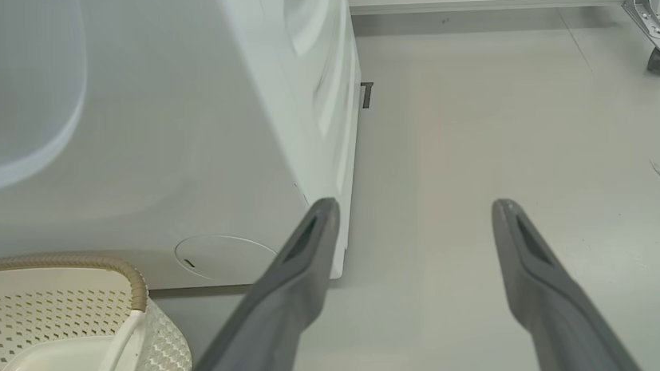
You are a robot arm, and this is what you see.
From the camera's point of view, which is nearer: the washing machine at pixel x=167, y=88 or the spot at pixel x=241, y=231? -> The washing machine at pixel x=167, y=88.
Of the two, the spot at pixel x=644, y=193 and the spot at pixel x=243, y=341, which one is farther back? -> The spot at pixel x=644, y=193.
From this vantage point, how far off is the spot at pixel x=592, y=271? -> 0.424 m.
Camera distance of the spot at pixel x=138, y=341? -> 0.337 m.
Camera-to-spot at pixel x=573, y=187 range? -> 0.505 m.
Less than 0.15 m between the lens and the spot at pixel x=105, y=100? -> No.
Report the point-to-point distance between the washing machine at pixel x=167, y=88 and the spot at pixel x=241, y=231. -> 0.162 m.
